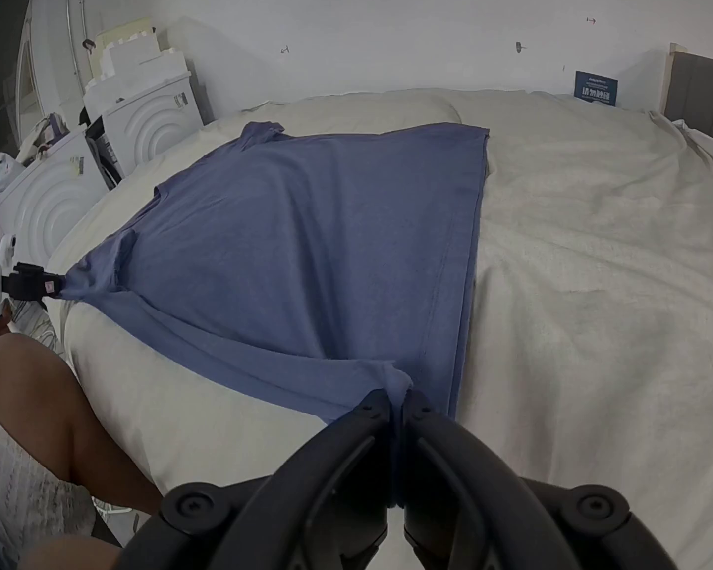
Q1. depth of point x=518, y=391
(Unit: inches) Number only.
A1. 5.5

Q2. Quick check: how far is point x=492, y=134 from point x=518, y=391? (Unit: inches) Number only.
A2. 16.4

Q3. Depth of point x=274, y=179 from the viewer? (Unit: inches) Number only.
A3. 14.2

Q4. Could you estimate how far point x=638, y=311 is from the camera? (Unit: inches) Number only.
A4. 5.4

